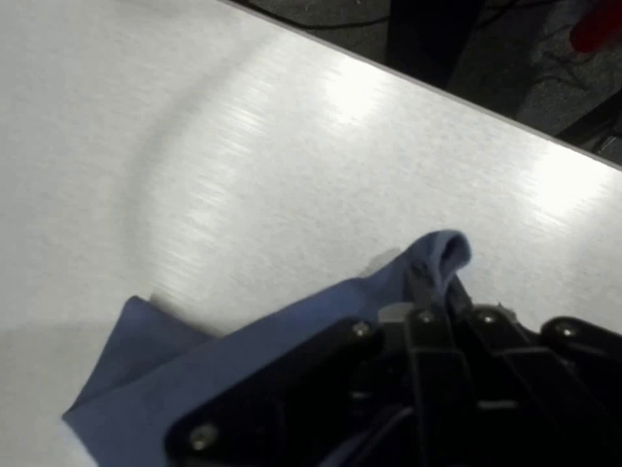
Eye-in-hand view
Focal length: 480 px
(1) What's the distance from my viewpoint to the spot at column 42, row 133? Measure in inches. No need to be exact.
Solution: Roughly 8 in.
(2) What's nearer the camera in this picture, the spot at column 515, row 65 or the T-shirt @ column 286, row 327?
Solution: That would be the T-shirt @ column 286, row 327.
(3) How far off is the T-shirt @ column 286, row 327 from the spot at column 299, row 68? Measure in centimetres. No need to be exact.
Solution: Roughly 11 cm in a straight line.
